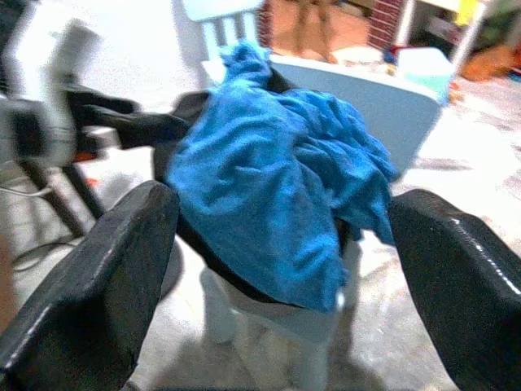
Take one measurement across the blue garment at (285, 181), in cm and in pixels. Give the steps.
Actual span ≈ 24.1 cm
Opposite edges: (230, 268), (338, 100)
Apparent span = √((338 - 230)² + (268 - 100)²) = 200 px
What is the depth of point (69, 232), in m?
1.114
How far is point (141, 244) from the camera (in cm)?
7.2
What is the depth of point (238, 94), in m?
0.363
